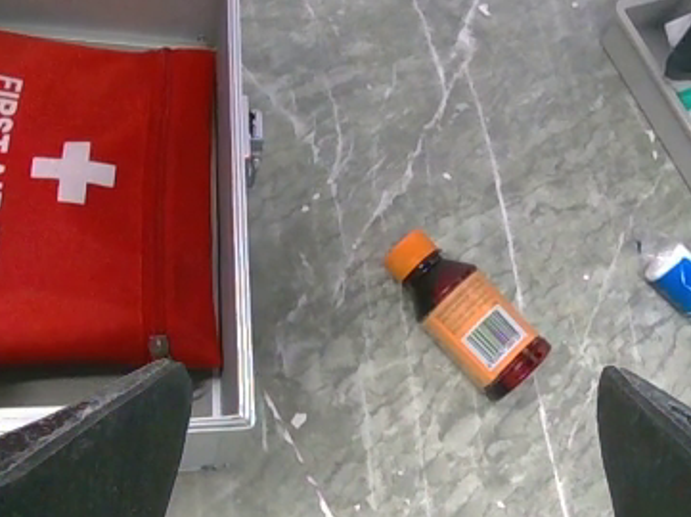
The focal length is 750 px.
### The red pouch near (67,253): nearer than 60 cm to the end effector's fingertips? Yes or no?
Yes.

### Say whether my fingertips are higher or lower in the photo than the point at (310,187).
Lower.

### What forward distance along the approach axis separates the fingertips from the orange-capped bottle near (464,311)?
About 16.5 cm.

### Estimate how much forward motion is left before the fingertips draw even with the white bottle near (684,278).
About 22.6 cm.

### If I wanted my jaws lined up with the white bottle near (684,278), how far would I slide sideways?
15.9 cm to the right.

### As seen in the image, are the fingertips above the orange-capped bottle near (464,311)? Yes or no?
No.

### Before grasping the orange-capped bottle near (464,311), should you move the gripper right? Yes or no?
Yes.

